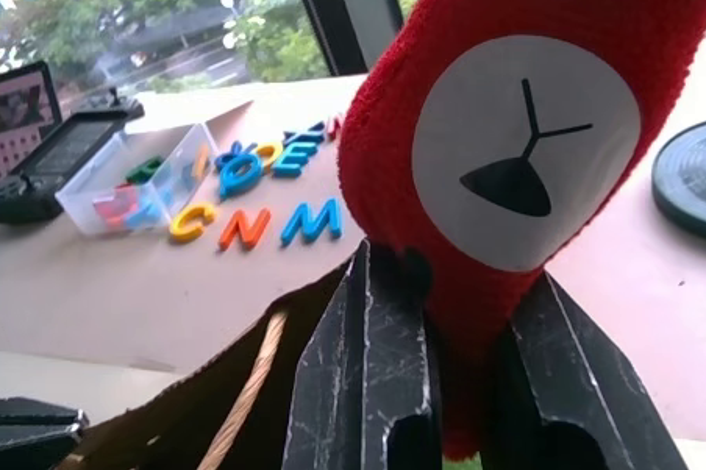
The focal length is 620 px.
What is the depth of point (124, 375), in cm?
40.7
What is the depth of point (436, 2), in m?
0.06
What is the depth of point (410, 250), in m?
0.07
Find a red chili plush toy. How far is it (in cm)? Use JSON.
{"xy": [531, 74], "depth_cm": 5.9}
